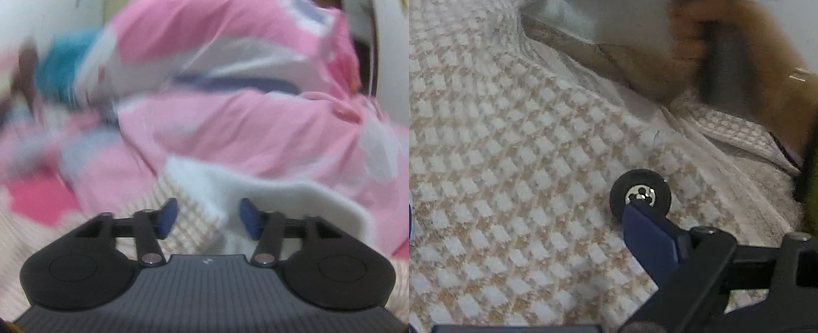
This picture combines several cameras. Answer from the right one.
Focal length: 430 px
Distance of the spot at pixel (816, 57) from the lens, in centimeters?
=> roughly 147.3 cm
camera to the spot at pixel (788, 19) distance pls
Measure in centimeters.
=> roughly 154.8 cm
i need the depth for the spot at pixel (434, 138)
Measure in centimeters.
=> roughly 16.9 cm
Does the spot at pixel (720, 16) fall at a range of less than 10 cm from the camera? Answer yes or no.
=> no
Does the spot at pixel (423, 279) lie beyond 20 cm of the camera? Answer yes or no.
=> no
